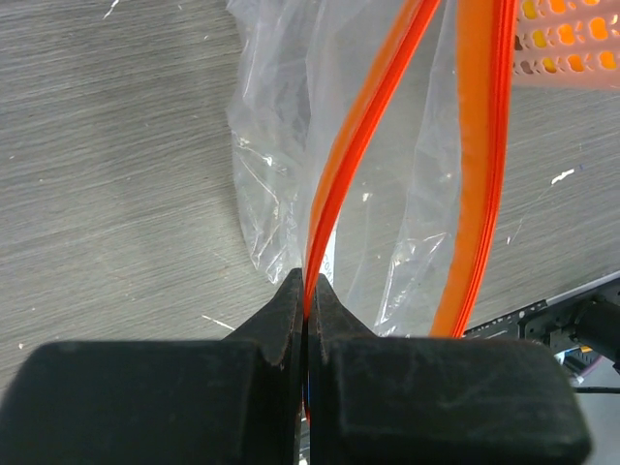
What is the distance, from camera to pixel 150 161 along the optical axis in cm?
28.9

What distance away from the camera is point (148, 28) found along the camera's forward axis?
0.862 ft

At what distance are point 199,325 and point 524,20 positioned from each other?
354 millimetres

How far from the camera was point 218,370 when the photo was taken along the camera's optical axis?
3.3 centimetres

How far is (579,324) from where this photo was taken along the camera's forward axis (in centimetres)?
47.1

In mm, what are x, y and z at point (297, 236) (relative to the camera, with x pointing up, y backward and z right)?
(-2, -341, -11)

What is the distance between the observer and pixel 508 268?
43.1 cm

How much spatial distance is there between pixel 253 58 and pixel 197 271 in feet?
0.59

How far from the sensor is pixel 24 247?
0.28 meters

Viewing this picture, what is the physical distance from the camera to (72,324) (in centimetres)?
30.7

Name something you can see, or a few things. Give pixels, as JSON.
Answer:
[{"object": "zipper", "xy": [358, 145]}]

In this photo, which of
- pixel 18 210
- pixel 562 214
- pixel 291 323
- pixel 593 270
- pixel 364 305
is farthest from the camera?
pixel 593 270

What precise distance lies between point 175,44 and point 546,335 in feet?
1.69

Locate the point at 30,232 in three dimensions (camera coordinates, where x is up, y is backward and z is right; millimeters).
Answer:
(1, -279, -207)

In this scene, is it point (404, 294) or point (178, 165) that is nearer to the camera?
point (178, 165)

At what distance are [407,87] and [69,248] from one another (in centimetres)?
30.7

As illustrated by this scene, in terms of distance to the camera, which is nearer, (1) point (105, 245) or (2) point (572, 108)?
(1) point (105, 245)

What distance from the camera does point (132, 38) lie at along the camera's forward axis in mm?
262
